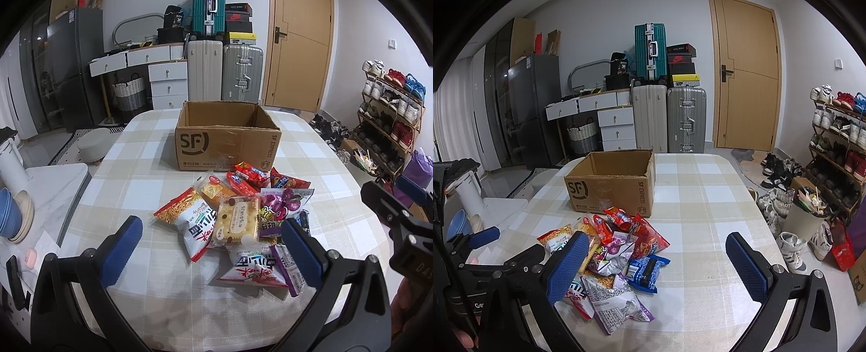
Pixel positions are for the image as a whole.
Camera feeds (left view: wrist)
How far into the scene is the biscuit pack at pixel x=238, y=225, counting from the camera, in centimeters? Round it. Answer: 21 centimeters
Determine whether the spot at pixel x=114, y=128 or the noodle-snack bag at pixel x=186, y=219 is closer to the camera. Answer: the noodle-snack bag at pixel x=186, y=219
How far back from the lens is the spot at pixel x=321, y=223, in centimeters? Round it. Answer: 26 centimeters
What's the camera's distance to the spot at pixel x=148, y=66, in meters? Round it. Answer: 1.31 meters
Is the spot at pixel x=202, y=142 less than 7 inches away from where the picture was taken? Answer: no
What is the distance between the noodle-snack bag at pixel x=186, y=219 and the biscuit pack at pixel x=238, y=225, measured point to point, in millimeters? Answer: 74 millimeters
